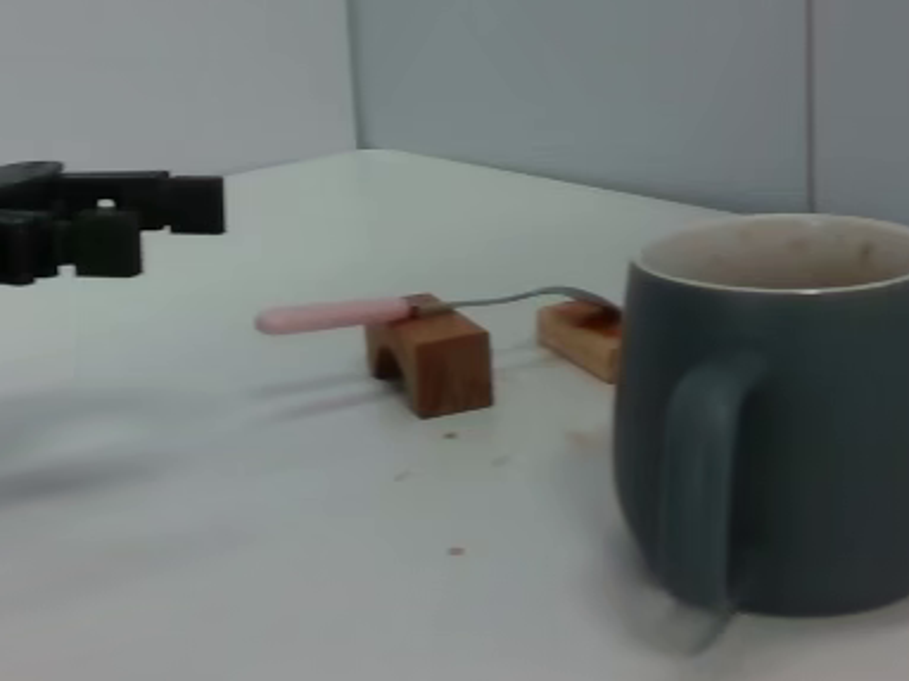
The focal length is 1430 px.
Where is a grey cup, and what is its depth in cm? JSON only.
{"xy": [791, 399], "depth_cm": 35.2}
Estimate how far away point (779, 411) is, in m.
0.353
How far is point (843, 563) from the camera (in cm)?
36.1
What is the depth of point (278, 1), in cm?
101.9
